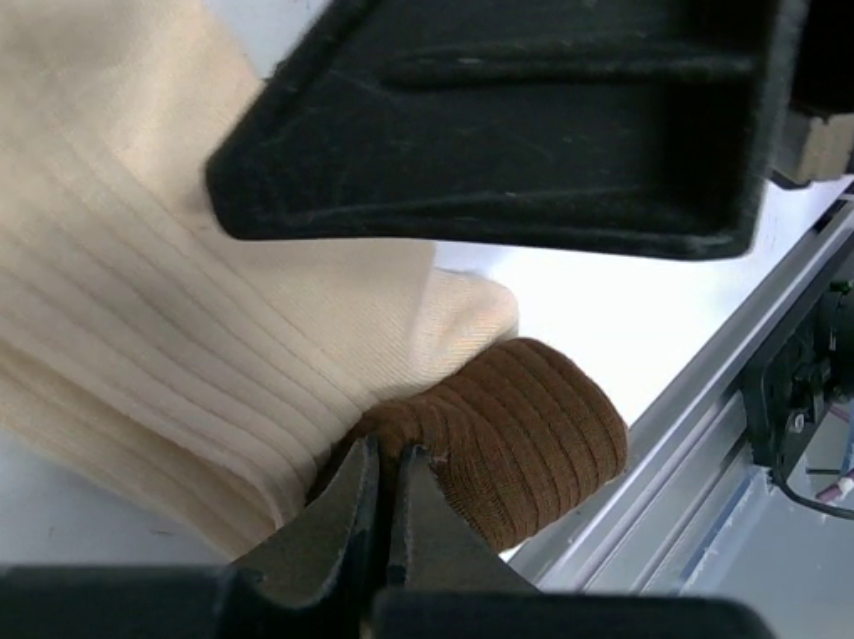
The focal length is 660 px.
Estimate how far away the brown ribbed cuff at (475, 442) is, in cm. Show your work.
Real span: about 4.3 cm
Edges: (444, 381), (526, 539)
Span in pixels = sqrt((526 - 444)^2 + (539 - 381)^2) = 178 px
Depth = focal length * real span / span in pixels = 660 * 4.3 / 178 = 15.9 cm
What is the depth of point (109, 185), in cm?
11.5
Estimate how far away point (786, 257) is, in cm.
35.2
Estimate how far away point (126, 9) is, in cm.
11.4
